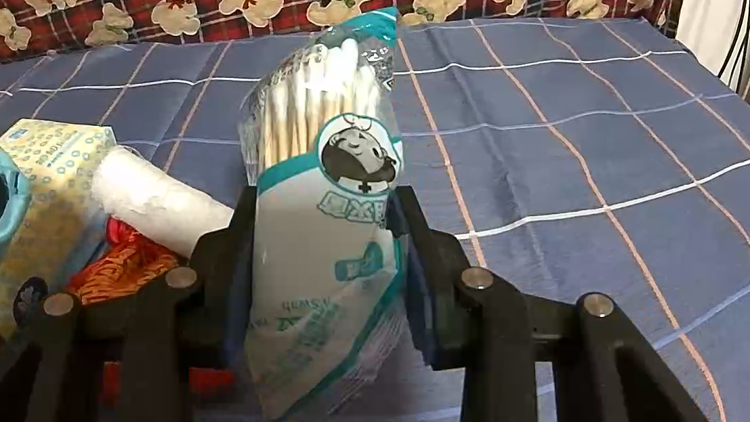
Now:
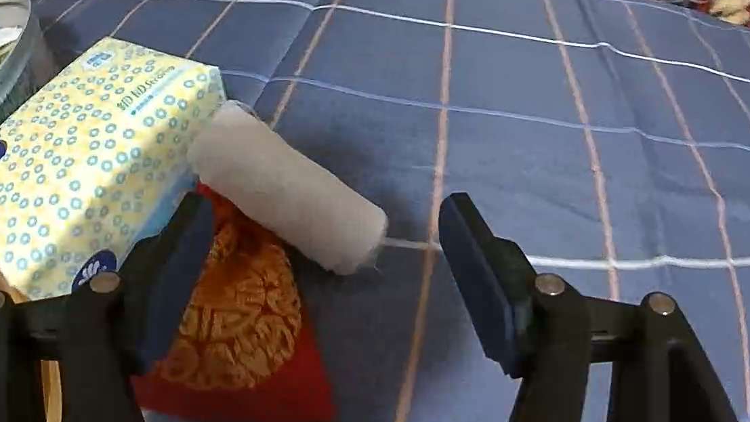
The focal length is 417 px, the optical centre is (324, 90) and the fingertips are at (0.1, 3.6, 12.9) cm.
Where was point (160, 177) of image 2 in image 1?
[75, 217]
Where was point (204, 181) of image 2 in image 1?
[112, 215]
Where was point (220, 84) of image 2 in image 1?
[114, 140]
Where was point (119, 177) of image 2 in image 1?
[41, 214]
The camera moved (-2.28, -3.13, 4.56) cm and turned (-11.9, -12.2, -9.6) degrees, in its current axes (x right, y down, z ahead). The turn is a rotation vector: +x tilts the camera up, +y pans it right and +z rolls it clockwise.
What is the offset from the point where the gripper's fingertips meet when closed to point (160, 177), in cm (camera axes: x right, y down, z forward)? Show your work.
Same point in image 1: (75, 217)
Lens distortion: too large to triangulate
Estimated depth ≈ 16.5 cm
Right of the camera ≈ -7.0 cm
Down from the camera ≈ 3.7 cm
From the fingertips = (right, down, depth) - fingertips = (-7.0, 3.7, 16.5) - (0.1, 3.6, 12.9) = (-7.1, 0.1, 3.6) cm
Between the fingers? no
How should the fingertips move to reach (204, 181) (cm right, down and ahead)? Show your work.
Same point in image 1: (112, 215)
Lens distortion: too large to triangulate
Estimated depth ≈ 15.1 cm
Right of the camera ≈ -4.5 cm
Down from the camera ≈ 3.4 cm
From the fingertips = (right, down, depth) - fingertips = (-4.5, 3.4, 15.1) - (0.1, 3.6, 12.9) = (-4.6, -0.2, 2.2) cm
Between the fingers? no
